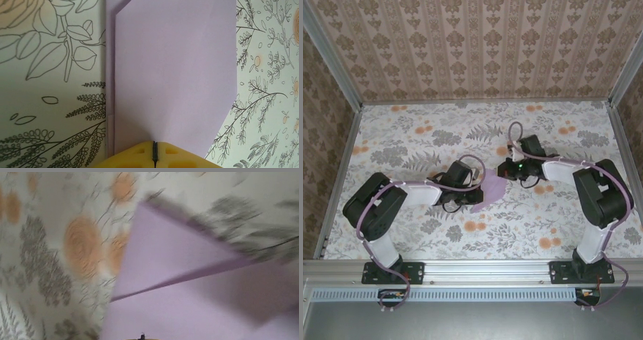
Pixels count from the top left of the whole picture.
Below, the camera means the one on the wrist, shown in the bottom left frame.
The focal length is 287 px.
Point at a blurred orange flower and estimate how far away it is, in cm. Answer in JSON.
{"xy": [81, 246], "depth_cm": 18.4}
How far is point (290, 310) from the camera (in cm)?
10.0
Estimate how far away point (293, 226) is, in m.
0.097
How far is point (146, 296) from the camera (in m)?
0.148
